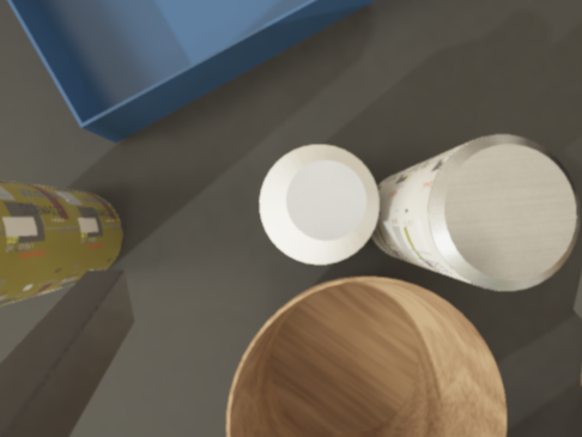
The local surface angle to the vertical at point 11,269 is 0 deg.
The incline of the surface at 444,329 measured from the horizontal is 80 deg.
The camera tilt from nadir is 0 deg.
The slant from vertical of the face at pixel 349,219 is 90 deg.
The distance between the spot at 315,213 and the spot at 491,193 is 6 centimeters.
